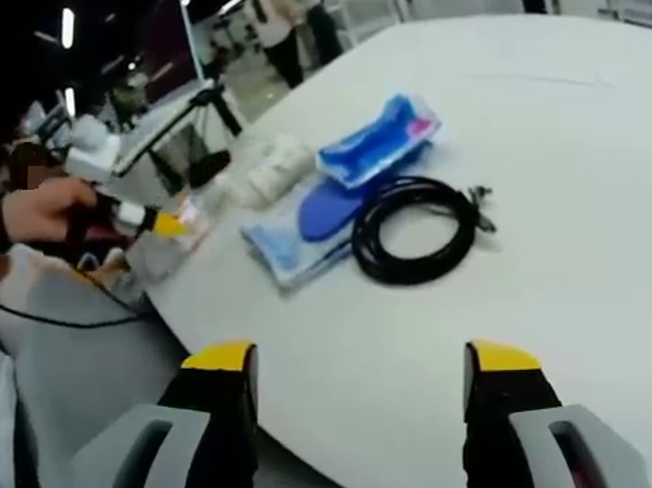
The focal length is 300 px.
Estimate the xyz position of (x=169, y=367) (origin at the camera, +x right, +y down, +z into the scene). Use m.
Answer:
(-0.187, 0.151, 0.299)

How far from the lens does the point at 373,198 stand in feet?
0.92

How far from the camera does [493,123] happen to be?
30.9 cm

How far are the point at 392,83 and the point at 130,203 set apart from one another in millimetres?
488

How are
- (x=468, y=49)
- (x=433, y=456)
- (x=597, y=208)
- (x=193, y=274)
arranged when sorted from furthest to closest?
(x=468, y=49) → (x=193, y=274) → (x=597, y=208) → (x=433, y=456)

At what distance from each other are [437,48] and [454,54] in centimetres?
8.2

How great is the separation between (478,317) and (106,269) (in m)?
0.92

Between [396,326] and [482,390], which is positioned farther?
[396,326]

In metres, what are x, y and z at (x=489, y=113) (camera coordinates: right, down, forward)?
(0.216, -0.171, 0.326)

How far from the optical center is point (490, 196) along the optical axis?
0.25 meters

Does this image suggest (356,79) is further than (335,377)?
Yes

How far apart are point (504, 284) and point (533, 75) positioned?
0.40 metres

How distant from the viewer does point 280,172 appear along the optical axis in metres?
0.36

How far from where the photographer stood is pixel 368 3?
207.2 centimetres

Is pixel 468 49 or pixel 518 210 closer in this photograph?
pixel 518 210

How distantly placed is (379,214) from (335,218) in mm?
47

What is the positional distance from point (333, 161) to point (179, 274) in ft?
0.83

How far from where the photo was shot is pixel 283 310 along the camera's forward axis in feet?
0.87

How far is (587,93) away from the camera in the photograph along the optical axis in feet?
0.87

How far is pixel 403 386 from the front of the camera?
181 mm

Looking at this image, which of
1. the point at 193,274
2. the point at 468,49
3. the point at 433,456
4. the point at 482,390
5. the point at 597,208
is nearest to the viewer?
the point at 482,390

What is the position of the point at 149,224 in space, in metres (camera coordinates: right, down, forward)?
(-0.214, -0.018, 0.316)

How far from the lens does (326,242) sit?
0.939 ft
